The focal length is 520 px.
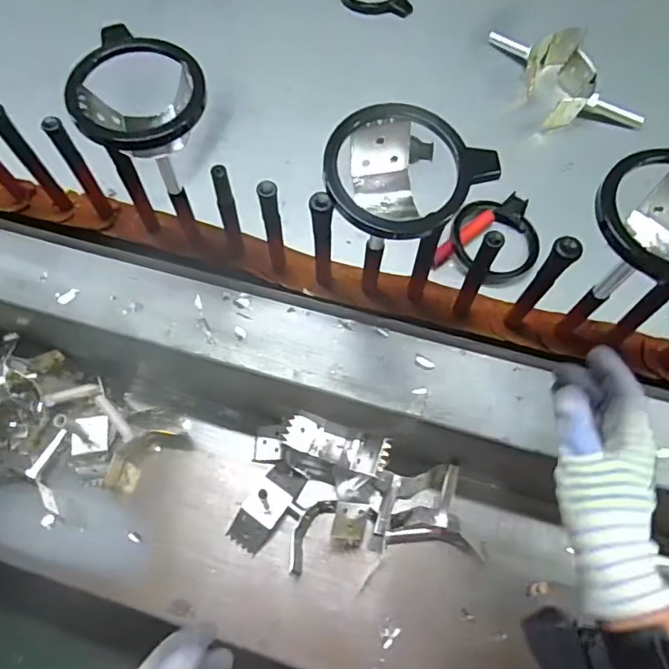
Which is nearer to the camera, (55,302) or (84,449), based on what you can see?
(55,302)

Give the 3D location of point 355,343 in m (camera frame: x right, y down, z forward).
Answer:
(0.023, 0.010, 0.564)

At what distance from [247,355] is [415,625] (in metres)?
0.374

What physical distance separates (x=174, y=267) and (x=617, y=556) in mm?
506

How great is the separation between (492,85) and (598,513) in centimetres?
61.8

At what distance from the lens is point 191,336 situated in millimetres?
568

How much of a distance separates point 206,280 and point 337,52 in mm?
467

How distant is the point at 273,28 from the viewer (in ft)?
2.650

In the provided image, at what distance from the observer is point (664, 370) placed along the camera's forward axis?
521 mm

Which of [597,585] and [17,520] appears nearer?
[597,585]

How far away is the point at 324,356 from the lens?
0.558 meters

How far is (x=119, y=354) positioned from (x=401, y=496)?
0.428 m

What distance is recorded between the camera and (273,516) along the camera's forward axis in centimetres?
64.4

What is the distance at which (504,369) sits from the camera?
21.62 inches

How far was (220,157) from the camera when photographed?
67.4cm

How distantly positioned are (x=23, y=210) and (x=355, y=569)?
0.581m

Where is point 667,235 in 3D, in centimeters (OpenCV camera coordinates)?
(24.7, -7.3, 38.7)

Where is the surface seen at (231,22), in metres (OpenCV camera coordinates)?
(-0.157, -0.478, 0.798)

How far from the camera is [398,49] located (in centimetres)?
80.6

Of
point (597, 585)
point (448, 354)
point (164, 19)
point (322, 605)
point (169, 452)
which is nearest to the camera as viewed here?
point (597, 585)

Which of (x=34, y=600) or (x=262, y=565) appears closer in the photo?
(x=262, y=565)

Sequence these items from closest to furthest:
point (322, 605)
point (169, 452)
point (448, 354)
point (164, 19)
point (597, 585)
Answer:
1. point (597, 585)
2. point (448, 354)
3. point (322, 605)
4. point (169, 452)
5. point (164, 19)

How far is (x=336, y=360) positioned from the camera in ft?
1.824
